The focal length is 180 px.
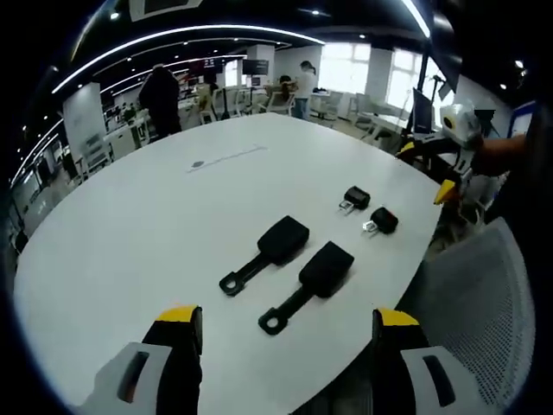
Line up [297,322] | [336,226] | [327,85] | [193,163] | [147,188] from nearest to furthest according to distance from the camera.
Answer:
1. [297,322]
2. [336,226]
3. [147,188]
4. [193,163]
5. [327,85]

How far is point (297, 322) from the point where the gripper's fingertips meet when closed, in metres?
0.122

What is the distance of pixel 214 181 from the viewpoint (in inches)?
17.26

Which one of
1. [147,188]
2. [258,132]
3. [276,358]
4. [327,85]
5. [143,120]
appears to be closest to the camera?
[276,358]

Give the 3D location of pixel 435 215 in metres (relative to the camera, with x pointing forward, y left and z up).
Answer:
(0.397, -0.423, 0.020)

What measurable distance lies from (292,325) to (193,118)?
3.443 m

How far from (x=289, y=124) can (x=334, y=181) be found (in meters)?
0.610

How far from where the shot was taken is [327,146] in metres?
0.663

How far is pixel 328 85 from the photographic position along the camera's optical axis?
11.541 ft

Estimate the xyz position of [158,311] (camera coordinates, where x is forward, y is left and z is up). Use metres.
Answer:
(0.199, 0.187, -0.130)

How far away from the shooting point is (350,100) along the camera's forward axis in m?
3.321

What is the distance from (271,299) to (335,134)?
0.826 m

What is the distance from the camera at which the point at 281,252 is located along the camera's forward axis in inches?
10.48

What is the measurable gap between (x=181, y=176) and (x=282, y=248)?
391 mm

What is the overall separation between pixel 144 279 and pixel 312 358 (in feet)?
0.928

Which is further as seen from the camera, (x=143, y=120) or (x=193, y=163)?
(x=143, y=120)

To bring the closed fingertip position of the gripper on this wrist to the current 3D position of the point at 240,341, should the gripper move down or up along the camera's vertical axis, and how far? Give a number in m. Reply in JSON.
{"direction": "down", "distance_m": 0.090}

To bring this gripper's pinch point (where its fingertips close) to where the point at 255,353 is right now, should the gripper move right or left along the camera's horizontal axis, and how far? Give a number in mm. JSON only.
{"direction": "left", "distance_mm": 41}

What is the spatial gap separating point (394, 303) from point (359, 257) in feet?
0.335

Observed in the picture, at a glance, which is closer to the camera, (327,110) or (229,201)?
(229,201)

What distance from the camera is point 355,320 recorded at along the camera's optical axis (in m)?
0.215

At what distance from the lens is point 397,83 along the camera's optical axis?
2546 millimetres

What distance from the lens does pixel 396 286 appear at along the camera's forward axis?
0.251m

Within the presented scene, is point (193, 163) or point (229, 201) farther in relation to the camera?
point (193, 163)

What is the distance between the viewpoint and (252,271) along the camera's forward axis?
264 millimetres

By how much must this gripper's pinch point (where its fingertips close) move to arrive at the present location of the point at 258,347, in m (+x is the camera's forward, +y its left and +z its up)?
(0.072, 0.037, -0.094)

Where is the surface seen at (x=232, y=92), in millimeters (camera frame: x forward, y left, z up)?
(2808, 1045, 2511)
